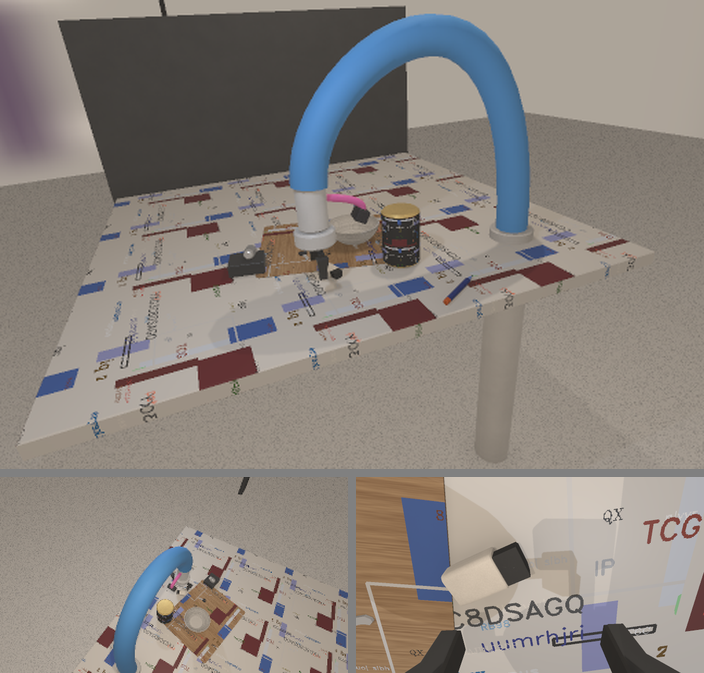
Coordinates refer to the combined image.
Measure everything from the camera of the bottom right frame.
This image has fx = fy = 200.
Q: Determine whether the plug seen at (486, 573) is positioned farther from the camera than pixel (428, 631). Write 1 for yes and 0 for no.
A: 0
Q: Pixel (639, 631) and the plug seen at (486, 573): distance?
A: 12.7 cm
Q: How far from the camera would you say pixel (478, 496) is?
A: 10.3 cm
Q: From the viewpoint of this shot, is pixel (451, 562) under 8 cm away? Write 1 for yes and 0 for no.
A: 0
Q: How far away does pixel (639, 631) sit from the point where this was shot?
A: 15.5 cm
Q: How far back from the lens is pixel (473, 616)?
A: 13.9 cm
